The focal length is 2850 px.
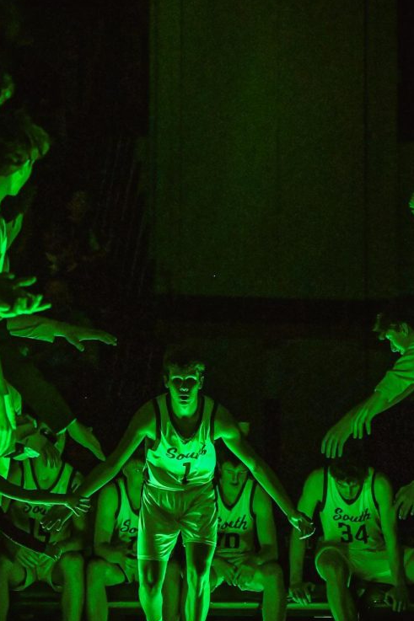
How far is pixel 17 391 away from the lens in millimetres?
14707

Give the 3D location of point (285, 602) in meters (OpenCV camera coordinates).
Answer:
(0.44, 1.64, 15.99)

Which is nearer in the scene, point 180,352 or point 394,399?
point 394,399

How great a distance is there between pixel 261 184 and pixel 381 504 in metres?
9.88

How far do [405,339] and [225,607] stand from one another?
3.50 meters

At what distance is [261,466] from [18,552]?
7.17 ft

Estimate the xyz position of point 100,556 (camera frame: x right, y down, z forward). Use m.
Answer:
(-0.61, 1.41, 16.28)

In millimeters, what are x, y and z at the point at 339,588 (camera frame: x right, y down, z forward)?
(737, 1550, 15894)

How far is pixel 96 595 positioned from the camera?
15.9 m

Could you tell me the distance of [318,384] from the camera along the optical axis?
25.3 metres

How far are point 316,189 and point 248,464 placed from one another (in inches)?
440

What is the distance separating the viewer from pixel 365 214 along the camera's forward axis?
25.8 m

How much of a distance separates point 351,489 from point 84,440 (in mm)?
1622

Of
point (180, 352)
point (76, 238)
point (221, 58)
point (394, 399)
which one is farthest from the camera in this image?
point (221, 58)

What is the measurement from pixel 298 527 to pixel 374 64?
1264 cm

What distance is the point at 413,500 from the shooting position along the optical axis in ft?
56.9

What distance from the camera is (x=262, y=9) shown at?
2644 cm

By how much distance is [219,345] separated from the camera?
24.8 meters

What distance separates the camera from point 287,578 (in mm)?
16629

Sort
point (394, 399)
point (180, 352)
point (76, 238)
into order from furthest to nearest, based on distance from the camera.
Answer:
point (76, 238), point (180, 352), point (394, 399)

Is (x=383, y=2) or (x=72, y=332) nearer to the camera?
(x=72, y=332)

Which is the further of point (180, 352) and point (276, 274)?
point (276, 274)

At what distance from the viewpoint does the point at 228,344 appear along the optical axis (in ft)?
81.6
